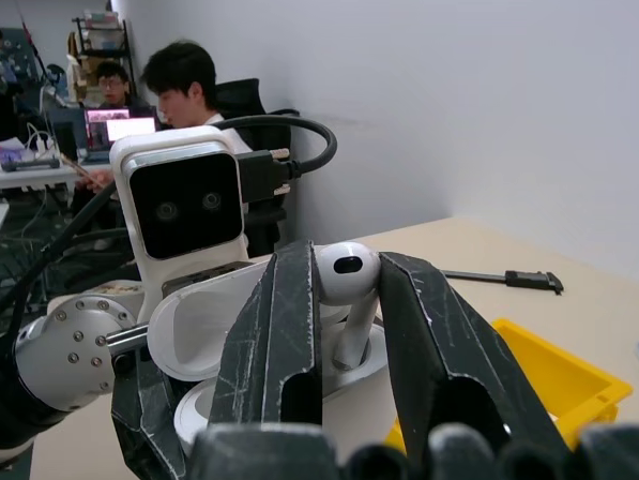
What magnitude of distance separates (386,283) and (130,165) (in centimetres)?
10.0

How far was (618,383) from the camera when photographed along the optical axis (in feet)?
1.091

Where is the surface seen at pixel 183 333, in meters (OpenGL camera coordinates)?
(-0.039, -0.027, -0.123)

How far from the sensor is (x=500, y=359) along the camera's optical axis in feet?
0.209

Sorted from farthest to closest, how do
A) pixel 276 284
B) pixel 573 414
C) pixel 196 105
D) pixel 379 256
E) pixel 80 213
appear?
1. pixel 196 105
2. pixel 573 414
3. pixel 80 213
4. pixel 379 256
5. pixel 276 284

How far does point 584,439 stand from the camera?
1.97 inches

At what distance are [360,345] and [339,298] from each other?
2.3 cm

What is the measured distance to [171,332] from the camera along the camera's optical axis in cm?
12.1

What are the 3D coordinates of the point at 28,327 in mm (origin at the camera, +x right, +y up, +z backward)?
(-162, -49, -235)

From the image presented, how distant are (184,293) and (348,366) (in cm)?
5.4

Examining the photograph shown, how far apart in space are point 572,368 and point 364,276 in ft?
1.148

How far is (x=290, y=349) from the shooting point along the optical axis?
0.061m

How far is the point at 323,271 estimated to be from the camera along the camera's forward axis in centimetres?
9.3

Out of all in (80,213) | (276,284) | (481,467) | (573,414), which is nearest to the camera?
(481,467)

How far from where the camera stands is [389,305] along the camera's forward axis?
0.292 feet

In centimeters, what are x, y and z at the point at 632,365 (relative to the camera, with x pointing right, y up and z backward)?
(33.1, -13.3, -44.9)

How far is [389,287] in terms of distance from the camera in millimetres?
90

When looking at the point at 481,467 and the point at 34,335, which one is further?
the point at 34,335

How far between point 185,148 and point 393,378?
0.109 m

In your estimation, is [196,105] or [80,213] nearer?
[80,213]

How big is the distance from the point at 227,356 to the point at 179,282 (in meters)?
0.109

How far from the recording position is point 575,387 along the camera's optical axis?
0.357 meters
